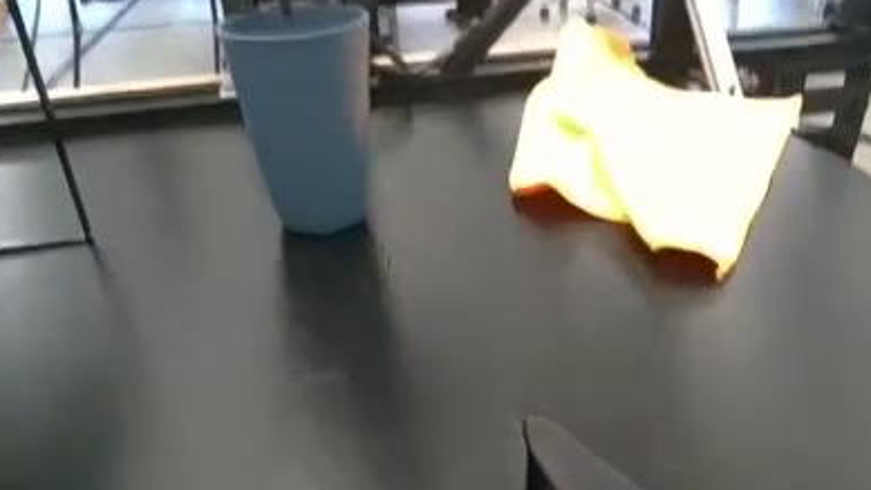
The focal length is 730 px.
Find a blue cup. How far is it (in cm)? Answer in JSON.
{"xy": [298, 54], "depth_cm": 38.4}
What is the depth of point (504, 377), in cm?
32.9
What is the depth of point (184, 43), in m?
3.257
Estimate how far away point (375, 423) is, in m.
0.307
